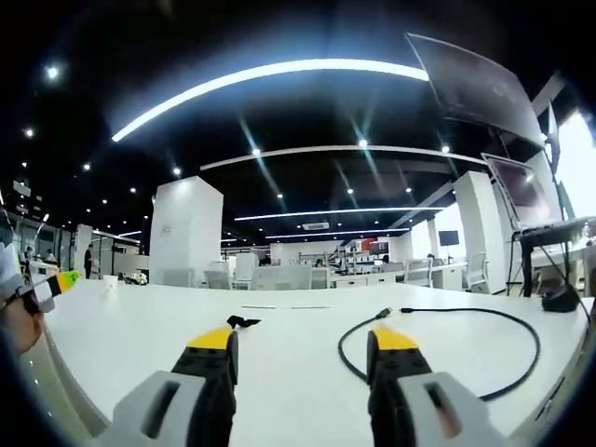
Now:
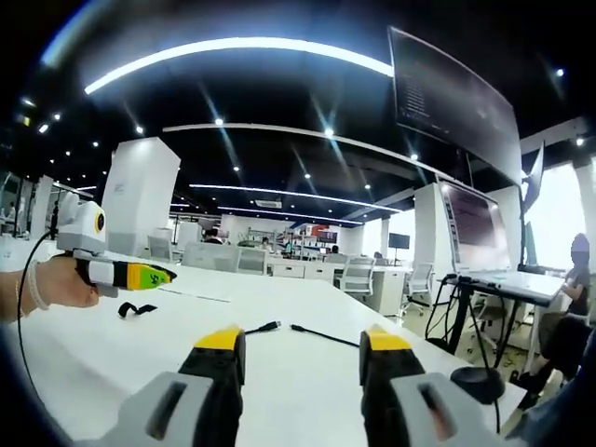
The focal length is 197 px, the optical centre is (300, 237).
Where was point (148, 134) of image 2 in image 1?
[186, 174]
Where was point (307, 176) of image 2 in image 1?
[350, 191]
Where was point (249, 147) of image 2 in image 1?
[287, 173]
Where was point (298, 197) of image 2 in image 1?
[343, 214]
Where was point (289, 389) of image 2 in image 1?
[438, 344]
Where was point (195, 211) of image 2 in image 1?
[243, 245]
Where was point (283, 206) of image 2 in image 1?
[330, 225]
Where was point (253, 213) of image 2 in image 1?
[301, 238]
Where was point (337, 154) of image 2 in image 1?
[374, 163]
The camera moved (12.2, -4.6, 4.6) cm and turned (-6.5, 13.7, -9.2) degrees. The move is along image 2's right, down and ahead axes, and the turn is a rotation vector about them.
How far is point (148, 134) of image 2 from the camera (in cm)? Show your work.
In image 1: (186, 174)
Lens distortion: too large to triangulate
Depth ≈ 219.6 cm
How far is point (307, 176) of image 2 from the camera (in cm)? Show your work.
In image 1: (350, 191)
Lens distortion: small
With the camera's turn undone = (350, 191) rotated by (6.5, -13.7, 9.2) degrees = (311, 174)
Disparity in x = 311 - 307 = 4 px, too small to triangulate
Depth ≈ 431.3 cm
